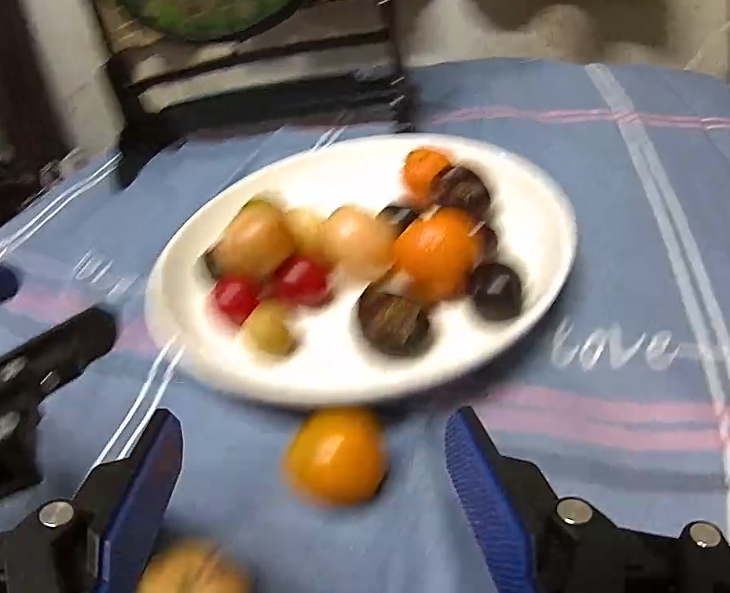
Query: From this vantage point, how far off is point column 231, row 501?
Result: 7.7 inches
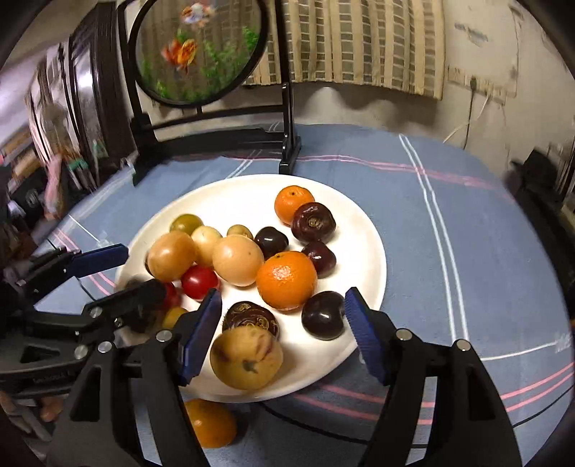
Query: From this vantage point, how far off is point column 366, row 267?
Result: 6.9 inches
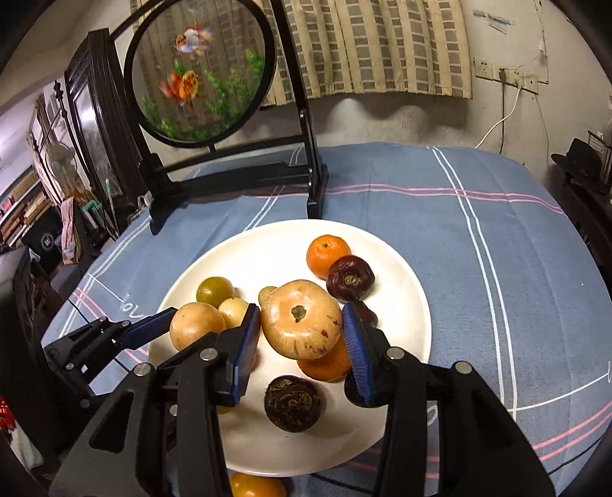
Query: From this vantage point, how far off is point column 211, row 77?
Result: 10.6 inches
